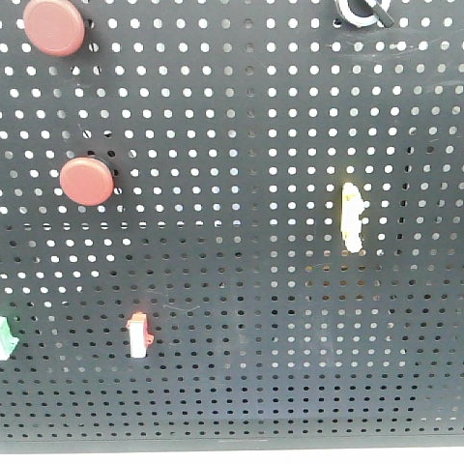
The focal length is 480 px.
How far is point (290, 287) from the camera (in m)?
0.437
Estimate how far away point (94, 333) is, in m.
0.455
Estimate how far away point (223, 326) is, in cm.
45.5
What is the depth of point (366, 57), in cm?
35.0
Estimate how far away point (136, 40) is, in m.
0.342
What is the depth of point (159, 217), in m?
0.400
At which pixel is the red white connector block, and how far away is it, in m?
(140, 337), 0.437 m
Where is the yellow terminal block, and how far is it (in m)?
(351, 224), 0.367 m
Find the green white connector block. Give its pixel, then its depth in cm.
(1, 340), 43.2 cm
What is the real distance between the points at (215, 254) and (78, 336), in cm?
16.2
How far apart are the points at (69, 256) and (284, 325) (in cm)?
20.4
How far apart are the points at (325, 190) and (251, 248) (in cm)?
8.3
